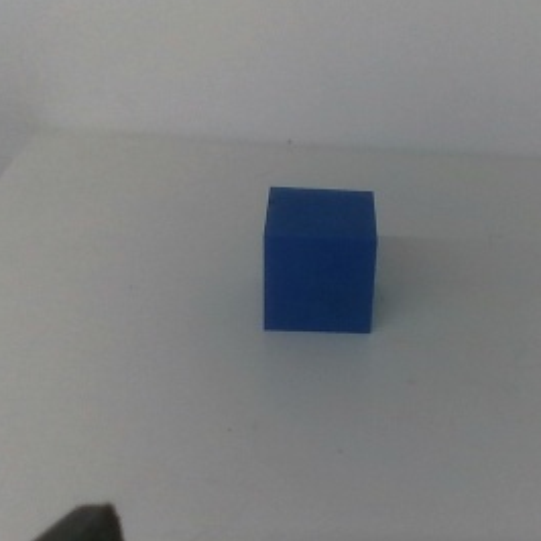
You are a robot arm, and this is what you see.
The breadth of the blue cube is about 4.9 cm.
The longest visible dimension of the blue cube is 7.0 cm.
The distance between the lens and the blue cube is 41.4 cm.
